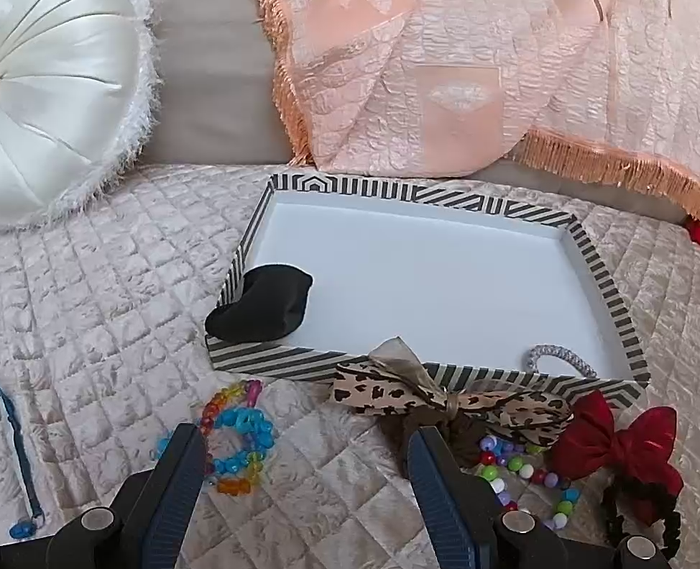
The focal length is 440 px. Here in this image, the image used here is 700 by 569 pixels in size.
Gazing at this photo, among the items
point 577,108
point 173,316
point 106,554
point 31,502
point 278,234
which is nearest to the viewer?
point 106,554

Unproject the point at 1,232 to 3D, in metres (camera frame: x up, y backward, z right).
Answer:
(0.076, -0.416, -0.418)

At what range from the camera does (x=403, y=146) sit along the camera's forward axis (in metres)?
0.527

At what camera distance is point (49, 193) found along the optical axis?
0.403 metres

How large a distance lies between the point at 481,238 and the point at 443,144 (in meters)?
0.143

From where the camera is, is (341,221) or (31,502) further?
(341,221)

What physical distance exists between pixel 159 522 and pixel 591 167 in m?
0.599

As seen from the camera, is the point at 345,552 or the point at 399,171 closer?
the point at 345,552

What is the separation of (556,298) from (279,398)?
0.877 ft

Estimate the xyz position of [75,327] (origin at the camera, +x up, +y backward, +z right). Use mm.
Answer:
(-32, -318, -228)

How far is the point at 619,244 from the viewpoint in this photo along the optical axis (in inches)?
18.84

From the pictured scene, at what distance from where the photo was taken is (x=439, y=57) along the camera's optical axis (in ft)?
1.546

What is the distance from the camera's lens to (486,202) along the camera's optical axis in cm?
44.4

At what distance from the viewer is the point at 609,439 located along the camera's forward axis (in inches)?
9.76

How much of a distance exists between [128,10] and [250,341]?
0.438 m

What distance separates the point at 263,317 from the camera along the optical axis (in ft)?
0.859

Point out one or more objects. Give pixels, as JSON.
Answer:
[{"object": "bead bracelet", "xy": [237, 437]}]

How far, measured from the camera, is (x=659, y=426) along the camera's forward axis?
243 mm
